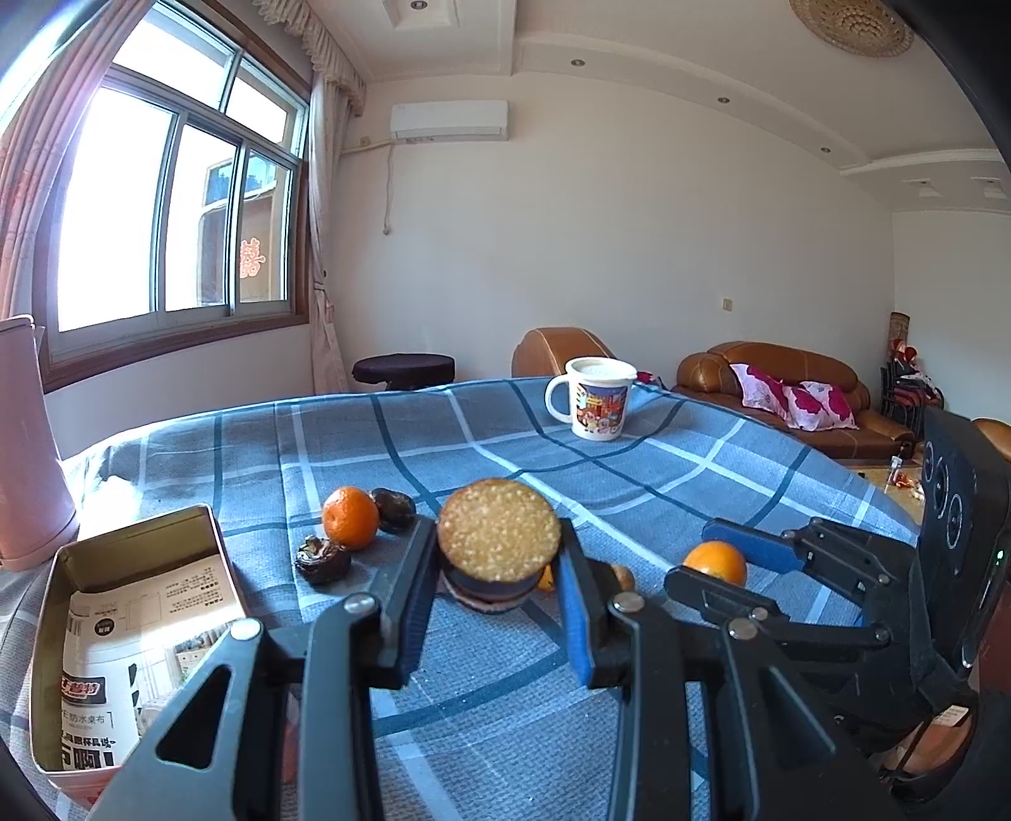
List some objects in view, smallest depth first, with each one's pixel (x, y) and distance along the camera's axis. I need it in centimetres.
1. dark dried date: [397, 511]; 29.4 cm
2. white printed mug: [599, 386]; 48.1 cm
3. brown leather sofa: [546, 351]; 152.0 cm
4. pink floral pillow: [807, 413]; 185.8 cm
5. white air conditioner: [462, 120]; 194.2 cm
6. pink floral pillow: [761, 391]; 195.4 cm
7. black round stool: [400, 371]; 205.8 cm

